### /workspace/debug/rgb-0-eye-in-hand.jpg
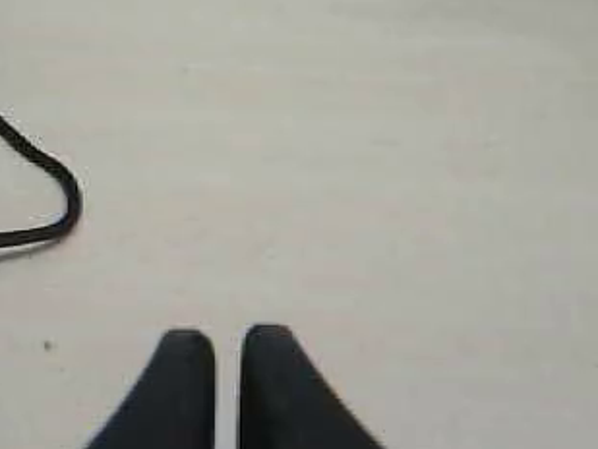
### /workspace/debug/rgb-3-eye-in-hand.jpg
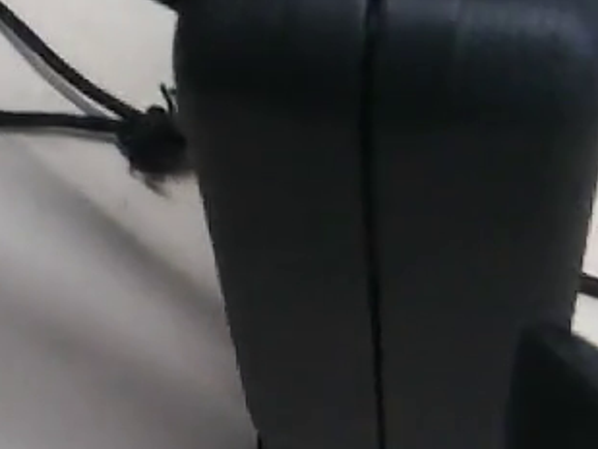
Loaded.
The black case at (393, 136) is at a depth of 13 centimeters.
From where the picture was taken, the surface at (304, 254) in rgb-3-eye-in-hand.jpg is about 16 centimeters away.
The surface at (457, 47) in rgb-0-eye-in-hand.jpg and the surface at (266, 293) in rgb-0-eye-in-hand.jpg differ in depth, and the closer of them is the surface at (266, 293) in rgb-0-eye-in-hand.jpg.
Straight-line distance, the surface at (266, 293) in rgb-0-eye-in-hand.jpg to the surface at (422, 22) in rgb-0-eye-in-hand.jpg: 33 centimeters.
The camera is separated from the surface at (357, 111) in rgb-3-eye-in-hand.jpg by 13 centimeters.
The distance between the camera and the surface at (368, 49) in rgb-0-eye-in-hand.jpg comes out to 63 centimeters.
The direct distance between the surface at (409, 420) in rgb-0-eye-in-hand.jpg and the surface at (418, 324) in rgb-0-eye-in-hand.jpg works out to 6 centimeters.
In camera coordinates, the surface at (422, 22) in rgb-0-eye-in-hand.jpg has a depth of 67 centimeters.
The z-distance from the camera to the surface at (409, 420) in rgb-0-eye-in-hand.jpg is 37 centimeters.
